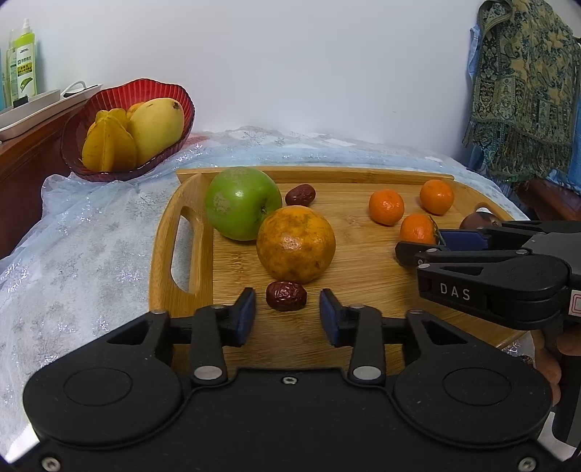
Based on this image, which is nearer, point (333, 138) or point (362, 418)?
point (362, 418)

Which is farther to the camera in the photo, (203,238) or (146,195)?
(146,195)

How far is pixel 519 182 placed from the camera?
536 mm

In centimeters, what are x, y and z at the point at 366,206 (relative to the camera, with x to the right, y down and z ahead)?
(8.3, -2.4, 28.1)

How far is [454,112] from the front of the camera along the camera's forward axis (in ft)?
1.981

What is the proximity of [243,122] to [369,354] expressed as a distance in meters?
0.580

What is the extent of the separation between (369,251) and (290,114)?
0.447 meters

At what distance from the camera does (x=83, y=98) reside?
0.359m

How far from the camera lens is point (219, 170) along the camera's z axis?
284 millimetres

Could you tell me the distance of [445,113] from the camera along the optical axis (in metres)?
0.605

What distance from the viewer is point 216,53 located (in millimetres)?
462

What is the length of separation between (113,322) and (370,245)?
0.216 metres

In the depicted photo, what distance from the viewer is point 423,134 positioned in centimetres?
63.8

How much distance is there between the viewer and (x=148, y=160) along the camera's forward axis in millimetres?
304

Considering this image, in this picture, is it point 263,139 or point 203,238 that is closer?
point 203,238

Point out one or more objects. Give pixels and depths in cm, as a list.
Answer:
- green apple [242, 203]: 18.8 cm
- wooden tray [189, 203]: 21.8 cm
- red bowl [127, 91]: 36.6 cm
- red date [286, 296]: 16.2 cm

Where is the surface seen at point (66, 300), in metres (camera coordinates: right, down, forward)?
(-0.180, 0.058, 0.158)

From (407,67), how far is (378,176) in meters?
0.414
